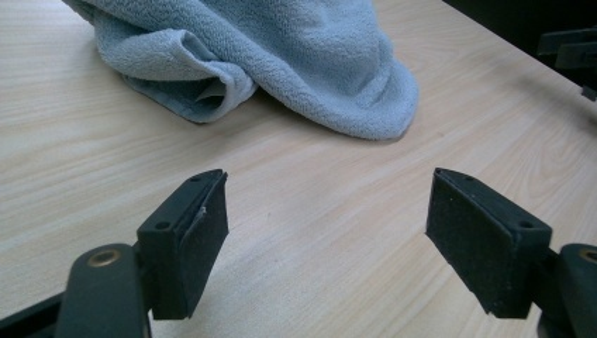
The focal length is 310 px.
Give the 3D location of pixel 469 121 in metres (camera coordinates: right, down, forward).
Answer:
(0.170, -0.047, 0.302)

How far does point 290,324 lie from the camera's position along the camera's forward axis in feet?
0.436

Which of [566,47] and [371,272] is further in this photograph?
[566,47]

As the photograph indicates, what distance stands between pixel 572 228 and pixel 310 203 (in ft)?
0.725

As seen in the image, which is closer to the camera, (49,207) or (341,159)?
(49,207)

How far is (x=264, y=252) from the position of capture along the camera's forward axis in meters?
0.150

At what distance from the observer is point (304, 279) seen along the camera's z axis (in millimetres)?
148

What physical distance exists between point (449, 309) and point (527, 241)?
0.388ft

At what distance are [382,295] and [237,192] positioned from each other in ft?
0.304

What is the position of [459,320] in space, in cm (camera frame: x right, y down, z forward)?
(8.4, 7.9, 15.9)

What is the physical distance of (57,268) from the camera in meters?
0.119

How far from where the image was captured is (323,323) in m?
0.137

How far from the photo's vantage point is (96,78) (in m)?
0.187

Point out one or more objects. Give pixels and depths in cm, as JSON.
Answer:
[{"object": "towel", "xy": [282, 64], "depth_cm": 19.5}]

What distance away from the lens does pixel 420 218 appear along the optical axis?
197mm

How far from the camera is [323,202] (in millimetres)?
181

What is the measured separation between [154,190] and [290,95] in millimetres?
102
